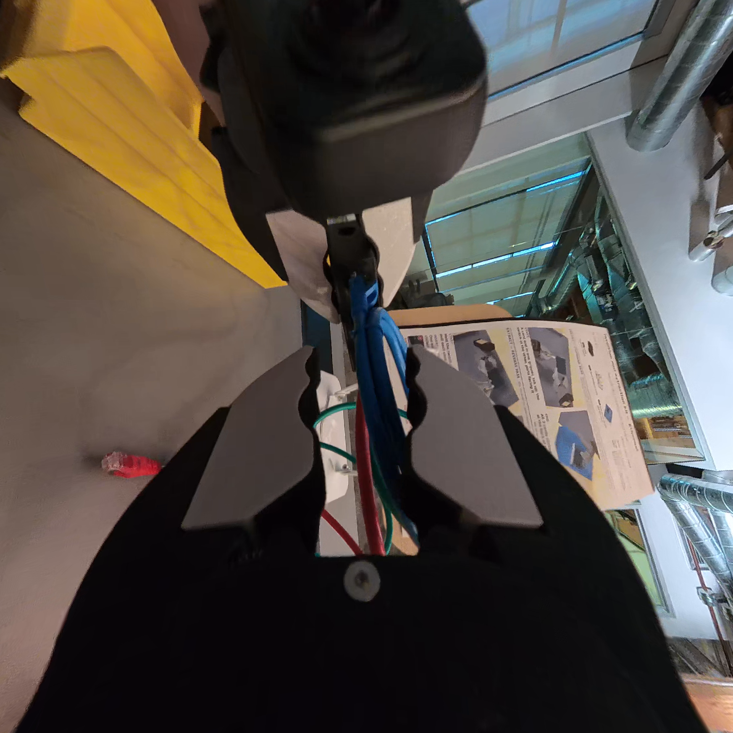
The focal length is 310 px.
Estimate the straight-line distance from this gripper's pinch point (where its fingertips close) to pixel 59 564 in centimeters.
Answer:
23.3

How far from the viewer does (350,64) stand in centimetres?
4.8

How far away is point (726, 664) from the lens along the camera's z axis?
9.042ft

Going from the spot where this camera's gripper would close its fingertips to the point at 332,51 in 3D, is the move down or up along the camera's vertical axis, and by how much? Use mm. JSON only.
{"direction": "up", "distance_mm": 41}

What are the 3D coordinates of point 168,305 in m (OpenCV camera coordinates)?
(-0.189, -0.058, 0.294)

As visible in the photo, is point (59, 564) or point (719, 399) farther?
point (719, 399)

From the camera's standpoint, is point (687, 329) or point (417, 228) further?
point (687, 329)

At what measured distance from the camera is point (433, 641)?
0.04 meters

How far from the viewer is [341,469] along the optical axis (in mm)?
546

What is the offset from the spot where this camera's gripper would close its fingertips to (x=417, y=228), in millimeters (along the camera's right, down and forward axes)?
(29, -69, 23)

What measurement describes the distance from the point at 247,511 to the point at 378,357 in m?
0.07

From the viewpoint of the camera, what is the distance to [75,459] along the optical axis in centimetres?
20.6

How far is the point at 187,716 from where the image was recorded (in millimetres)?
38

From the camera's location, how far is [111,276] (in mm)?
250

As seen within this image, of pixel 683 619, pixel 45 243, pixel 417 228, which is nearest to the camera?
pixel 417 228

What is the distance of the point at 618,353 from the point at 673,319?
5.617 ft

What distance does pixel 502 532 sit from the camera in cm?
6.1

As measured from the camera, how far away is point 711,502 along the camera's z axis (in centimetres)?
224.5

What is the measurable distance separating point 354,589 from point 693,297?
3319mm

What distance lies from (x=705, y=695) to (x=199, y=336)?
11.079 ft

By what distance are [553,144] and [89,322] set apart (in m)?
4.03

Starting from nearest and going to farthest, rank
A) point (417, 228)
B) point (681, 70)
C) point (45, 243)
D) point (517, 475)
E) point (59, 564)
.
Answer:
point (517, 475), point (417, 228), point (59, 564), point (45, 243), point (681, 70)

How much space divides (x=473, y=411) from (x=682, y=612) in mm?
4662

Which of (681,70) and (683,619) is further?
(683,619)

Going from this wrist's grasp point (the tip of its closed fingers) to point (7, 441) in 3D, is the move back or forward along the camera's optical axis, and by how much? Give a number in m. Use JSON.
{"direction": "forward", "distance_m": 0.033}

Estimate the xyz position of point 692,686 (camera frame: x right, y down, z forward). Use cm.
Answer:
(201.5, 197.5, 189.9)

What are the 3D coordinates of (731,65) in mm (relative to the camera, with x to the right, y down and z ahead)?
(2806, -2316, 2363)
